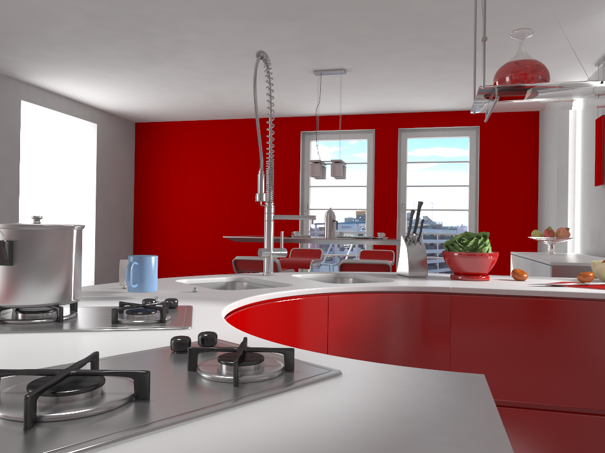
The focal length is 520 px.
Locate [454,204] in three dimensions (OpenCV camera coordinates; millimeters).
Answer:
(1946, -284, 6727)

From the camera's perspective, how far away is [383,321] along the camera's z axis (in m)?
1.90

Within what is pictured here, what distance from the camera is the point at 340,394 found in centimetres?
64

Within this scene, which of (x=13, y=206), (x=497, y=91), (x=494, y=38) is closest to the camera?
(x=497, y=91)

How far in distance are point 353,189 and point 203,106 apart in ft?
7.27

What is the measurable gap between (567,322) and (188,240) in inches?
244

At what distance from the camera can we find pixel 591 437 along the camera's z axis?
5.84ft

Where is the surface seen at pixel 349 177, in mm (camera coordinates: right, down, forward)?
(632, -663, 7046)

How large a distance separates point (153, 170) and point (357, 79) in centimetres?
363

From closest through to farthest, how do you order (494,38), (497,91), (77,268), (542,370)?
1. (77,268)
2. (542,370)
3. (497,91)
4. (494,38)

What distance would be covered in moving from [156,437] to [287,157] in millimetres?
6721

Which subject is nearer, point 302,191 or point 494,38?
point 494,38

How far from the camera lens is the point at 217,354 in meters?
0.81

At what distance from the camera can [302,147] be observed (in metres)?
7.21

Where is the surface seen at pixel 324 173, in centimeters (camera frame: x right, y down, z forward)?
(21, -51, 509)

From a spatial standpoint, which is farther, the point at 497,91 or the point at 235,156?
the point at 235,156

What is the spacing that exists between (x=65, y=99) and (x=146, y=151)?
1578 millimetres

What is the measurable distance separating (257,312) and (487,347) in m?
0.86

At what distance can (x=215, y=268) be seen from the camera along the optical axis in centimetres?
736

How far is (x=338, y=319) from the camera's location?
6.05 ft

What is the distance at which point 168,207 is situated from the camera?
24.7 ft

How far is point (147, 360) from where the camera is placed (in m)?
0.77

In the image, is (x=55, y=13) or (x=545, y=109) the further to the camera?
(x=55, y=13)
